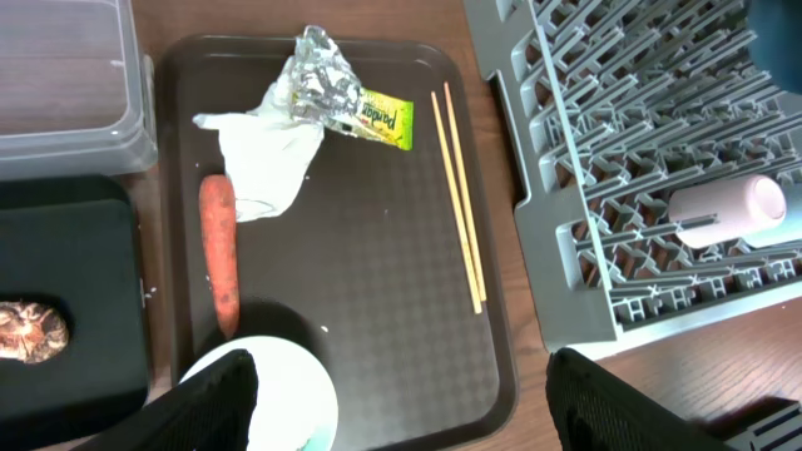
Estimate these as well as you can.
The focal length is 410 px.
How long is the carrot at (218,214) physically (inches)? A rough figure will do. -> around 5 in
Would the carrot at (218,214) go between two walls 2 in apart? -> yes
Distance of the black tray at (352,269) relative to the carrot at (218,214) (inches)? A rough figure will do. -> around 5 in
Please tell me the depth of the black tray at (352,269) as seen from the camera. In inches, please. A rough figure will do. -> around 15 in
